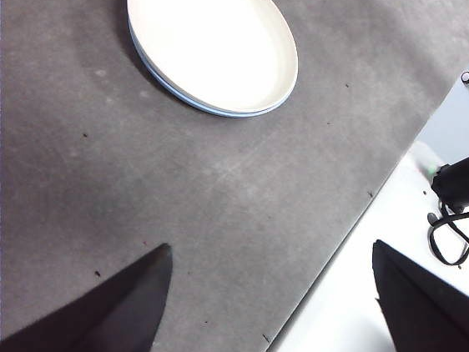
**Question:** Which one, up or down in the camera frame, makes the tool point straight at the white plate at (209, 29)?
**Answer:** up

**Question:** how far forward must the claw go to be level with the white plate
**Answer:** 37.7 cm

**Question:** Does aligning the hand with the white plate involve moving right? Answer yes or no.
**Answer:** no

